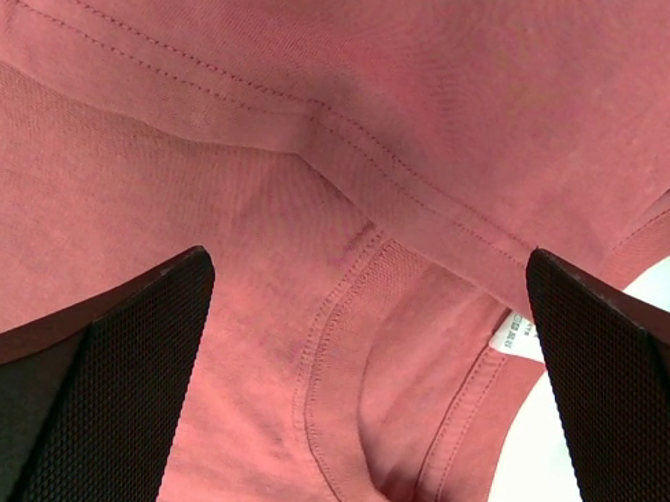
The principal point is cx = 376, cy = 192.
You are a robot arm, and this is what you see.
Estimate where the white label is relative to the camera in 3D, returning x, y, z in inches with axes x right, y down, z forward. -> [2.1, 2.1, 7.9]
